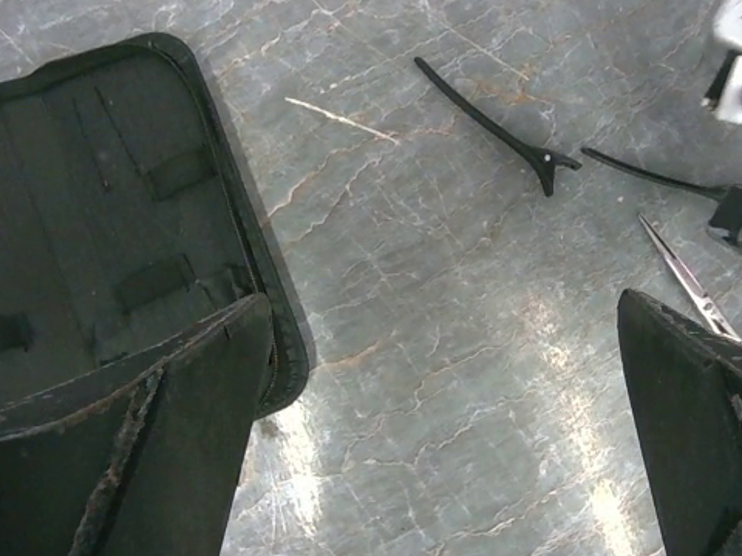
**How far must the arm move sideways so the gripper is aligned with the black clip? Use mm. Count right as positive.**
57

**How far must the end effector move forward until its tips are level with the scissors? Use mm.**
120

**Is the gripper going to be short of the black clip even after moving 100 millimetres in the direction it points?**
Yes.

